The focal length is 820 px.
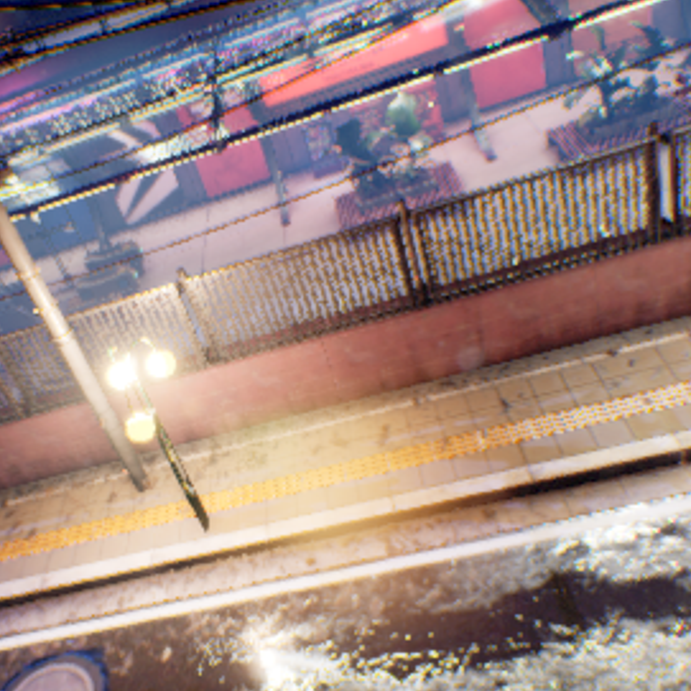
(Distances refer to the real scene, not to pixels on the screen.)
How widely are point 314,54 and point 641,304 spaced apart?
12724 millimetres

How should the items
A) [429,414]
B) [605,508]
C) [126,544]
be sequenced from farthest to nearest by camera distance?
1. [429,414]
2. [126,544]
3. [605,508]

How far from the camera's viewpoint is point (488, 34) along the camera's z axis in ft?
101

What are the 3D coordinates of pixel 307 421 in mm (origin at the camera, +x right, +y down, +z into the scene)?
(-529, 982, 10109)

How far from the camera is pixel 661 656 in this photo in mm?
6902

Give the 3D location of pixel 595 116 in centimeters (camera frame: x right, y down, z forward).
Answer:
(717, -670, 2687)

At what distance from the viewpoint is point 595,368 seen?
9.69m

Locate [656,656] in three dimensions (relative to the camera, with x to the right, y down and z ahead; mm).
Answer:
(2443, 2546, 6911)

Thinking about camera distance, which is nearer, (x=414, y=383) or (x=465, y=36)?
(x=414, y=383)

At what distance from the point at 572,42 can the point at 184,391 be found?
1025 inches

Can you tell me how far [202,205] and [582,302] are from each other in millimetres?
25189

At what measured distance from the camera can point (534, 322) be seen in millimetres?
9845

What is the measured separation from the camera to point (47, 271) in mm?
32241

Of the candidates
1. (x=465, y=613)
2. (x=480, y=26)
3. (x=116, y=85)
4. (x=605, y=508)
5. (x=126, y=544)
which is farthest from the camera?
(x=480, y=26)

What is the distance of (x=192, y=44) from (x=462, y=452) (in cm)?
2088

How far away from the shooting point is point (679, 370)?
30.7ft

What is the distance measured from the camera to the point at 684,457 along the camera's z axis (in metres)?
8.50

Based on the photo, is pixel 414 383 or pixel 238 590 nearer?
pixel 238 590

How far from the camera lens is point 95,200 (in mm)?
31253

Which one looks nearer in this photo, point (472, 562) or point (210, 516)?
point (472, 562)

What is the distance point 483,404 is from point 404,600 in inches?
106

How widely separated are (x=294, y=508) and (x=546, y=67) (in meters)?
26.8

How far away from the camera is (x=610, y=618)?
7.28 meters
